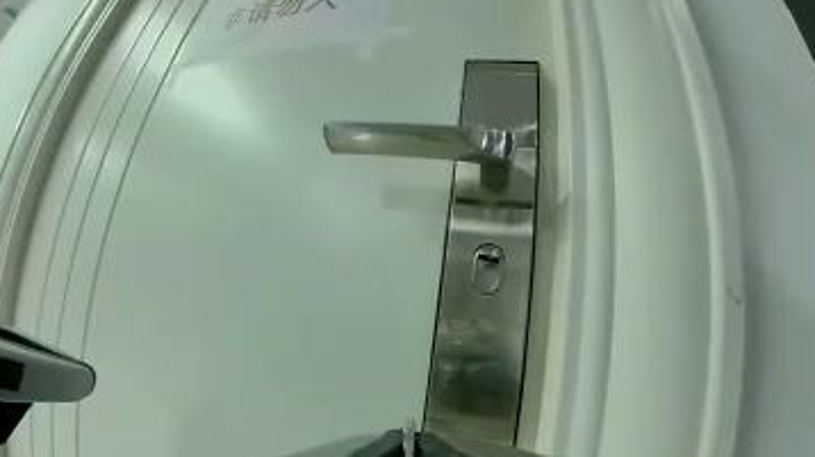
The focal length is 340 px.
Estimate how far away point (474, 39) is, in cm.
31.1
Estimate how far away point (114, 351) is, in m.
0.324
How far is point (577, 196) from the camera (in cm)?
23.7
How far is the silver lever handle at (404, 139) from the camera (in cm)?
23.4
